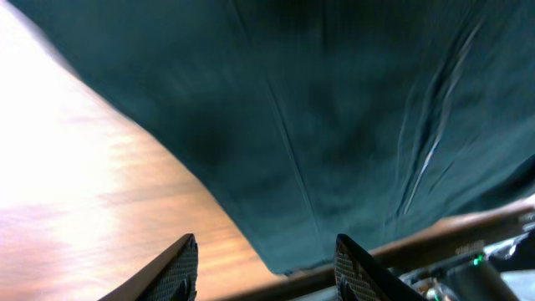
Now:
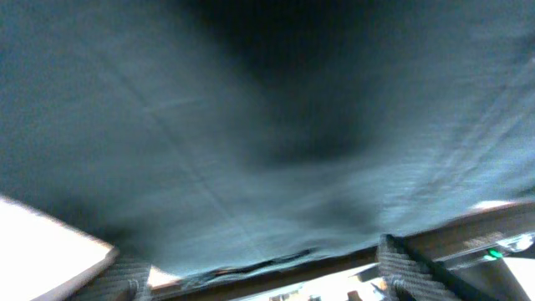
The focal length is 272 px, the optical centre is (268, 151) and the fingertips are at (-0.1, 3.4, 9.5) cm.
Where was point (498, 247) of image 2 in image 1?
[484, 254]
